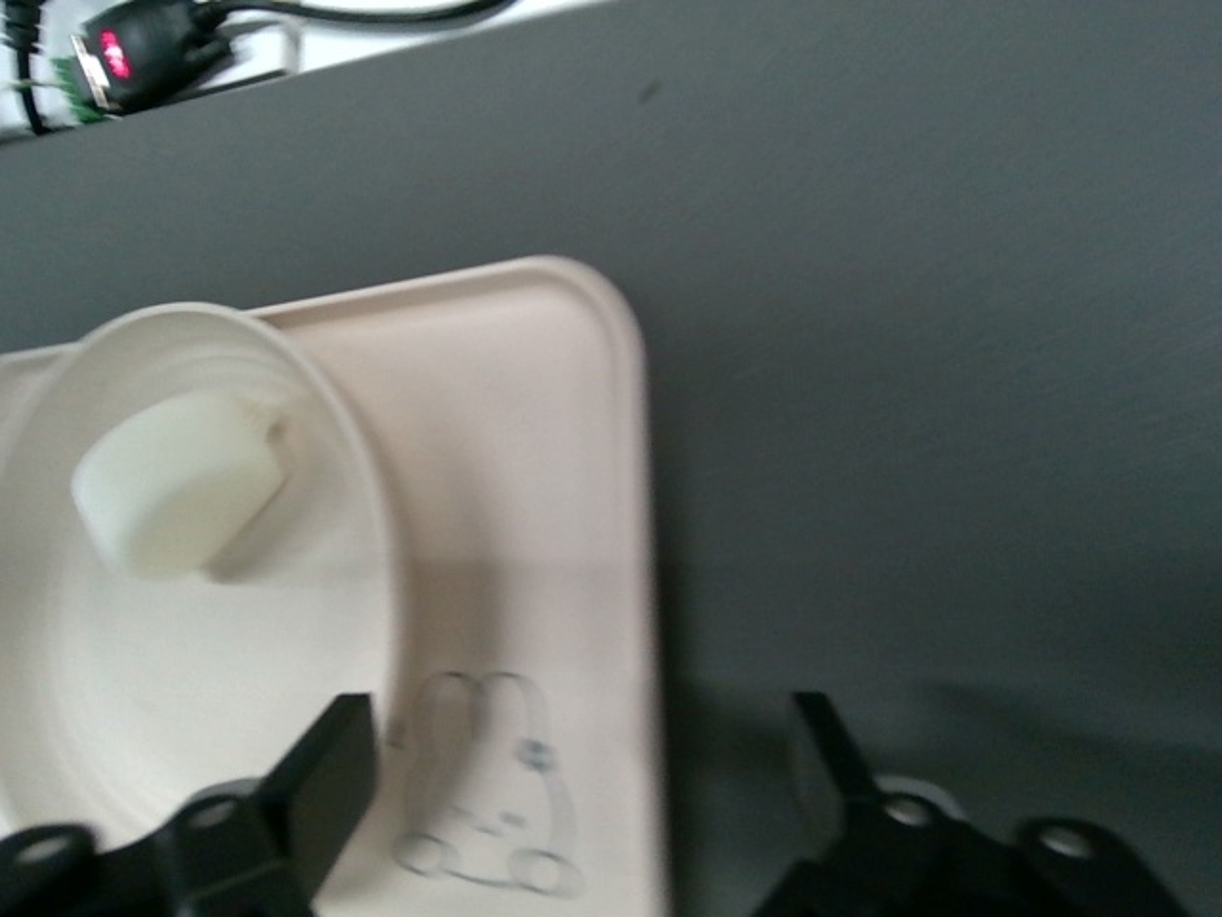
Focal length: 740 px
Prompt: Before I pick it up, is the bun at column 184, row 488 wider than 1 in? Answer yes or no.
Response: Yes.

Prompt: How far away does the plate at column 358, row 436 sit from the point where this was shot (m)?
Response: Roughly 0.230 m from the viewpoint.

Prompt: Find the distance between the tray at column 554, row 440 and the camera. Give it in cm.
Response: Estimated at 21.0 cm.

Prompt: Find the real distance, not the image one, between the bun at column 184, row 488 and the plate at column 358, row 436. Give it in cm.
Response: It's about 5.0 cm.

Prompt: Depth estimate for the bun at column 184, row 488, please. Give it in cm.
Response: Depth: 21.1 cm.

